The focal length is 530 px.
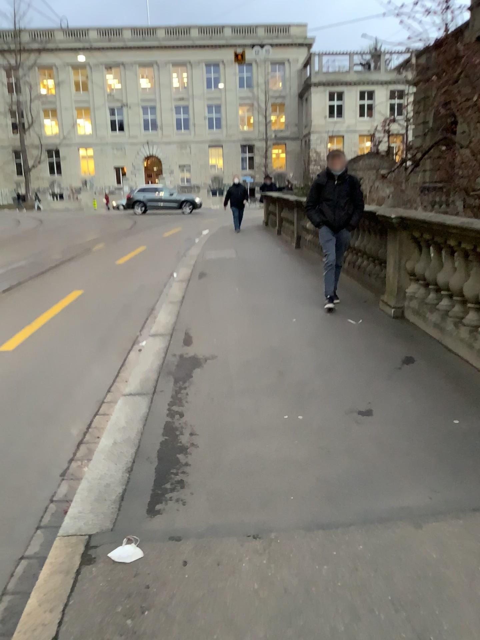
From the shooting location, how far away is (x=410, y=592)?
1916 mm

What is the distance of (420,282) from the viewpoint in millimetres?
4902

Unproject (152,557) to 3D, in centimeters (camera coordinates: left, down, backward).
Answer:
(36, 101, -217)

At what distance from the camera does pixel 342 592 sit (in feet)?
6.35

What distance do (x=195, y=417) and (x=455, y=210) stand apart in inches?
97.9

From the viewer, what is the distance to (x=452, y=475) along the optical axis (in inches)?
102

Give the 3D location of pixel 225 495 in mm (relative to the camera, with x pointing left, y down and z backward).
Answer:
(68, 886, -2574)

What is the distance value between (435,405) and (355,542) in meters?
1.46

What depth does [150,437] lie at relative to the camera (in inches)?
126

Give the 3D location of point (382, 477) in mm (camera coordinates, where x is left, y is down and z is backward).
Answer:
(-712, 816, -2623)

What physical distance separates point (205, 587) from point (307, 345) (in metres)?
2.78

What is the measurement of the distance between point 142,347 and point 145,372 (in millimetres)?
678

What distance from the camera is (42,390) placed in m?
4.29

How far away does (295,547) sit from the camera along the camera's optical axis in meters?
2.19

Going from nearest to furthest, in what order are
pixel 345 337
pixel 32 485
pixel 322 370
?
pixel 32 485 → pixel 322 370 → pixel 345 337

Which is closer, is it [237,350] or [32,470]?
[32,470]

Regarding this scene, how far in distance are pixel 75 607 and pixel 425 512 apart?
4.89ft

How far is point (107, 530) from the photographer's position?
236 cm

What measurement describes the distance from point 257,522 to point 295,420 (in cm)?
101

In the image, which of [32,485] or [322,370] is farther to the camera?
[322,370]

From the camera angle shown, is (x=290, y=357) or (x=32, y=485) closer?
(x=32, y=485)

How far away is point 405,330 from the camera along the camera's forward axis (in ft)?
15.9

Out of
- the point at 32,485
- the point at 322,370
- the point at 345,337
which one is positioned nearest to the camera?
the point at 32,485
